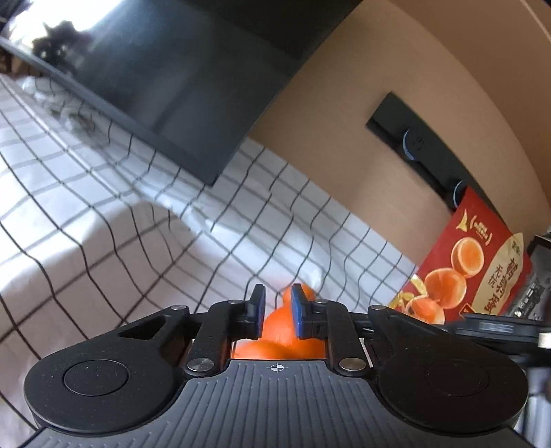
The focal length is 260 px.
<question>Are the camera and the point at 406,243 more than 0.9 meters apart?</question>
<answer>no</answer>
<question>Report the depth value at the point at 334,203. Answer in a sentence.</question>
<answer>I'd estimate 0.442 meters.</answer>
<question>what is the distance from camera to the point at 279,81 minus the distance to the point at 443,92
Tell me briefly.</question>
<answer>Around -0.110 meters, I think.</answer>
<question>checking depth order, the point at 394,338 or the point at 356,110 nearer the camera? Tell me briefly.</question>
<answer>Looks like the point at 394,338.</answer>
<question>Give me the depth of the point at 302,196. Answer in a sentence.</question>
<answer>The point at 302,196 sits about 0.440 meters away.</answer>
